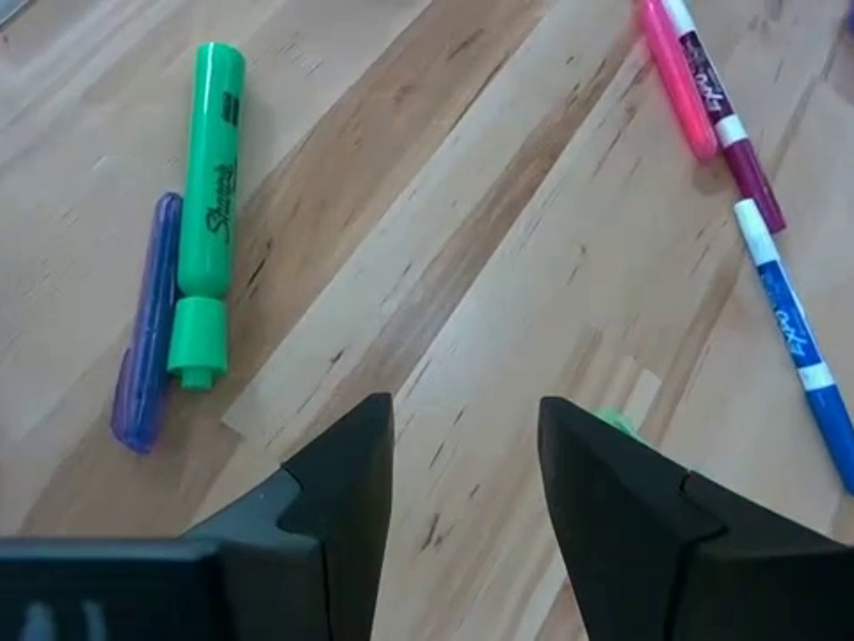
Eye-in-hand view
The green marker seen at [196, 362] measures 0.6 inches across.
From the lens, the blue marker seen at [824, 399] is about 9.6 inches away.
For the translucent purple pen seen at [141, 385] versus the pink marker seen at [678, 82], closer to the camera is the translucent purple pen.
